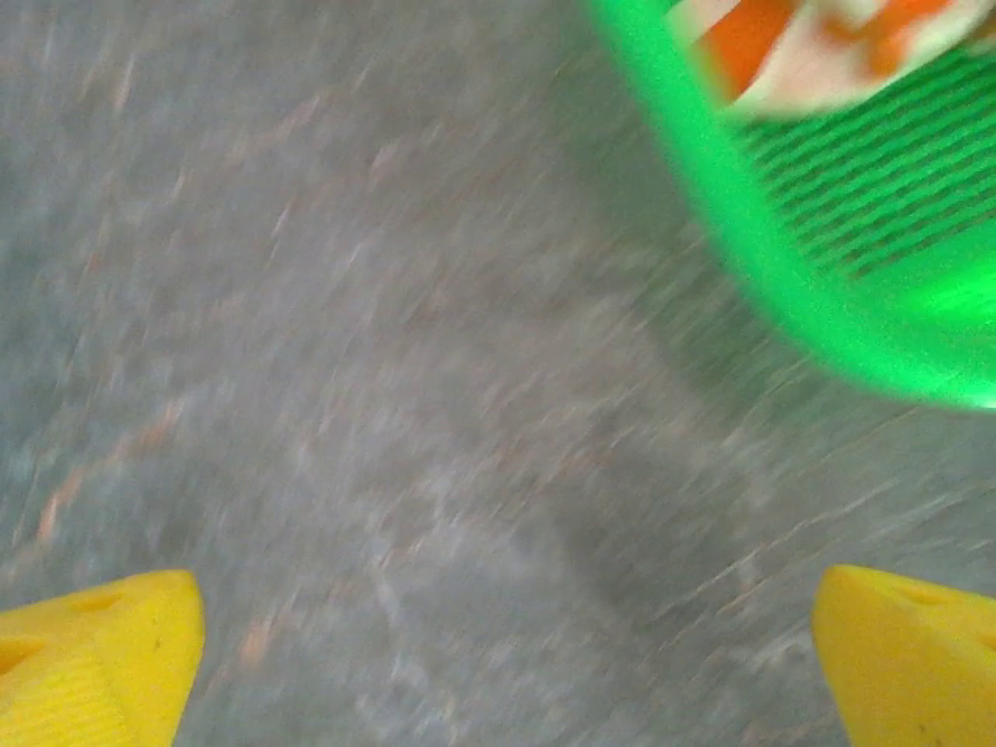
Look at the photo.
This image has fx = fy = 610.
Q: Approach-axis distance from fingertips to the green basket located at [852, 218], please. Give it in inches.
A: Measured along the approach axis, the fingertips are short of the green basket located at [852, 218] by 6.0 inches.
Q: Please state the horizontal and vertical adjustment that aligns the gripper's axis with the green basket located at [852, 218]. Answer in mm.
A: The sideways and vertical offset from the gripper's axis to the green basket located at [852, 218] is 125 millimetres to the right and 26 millimetres up.
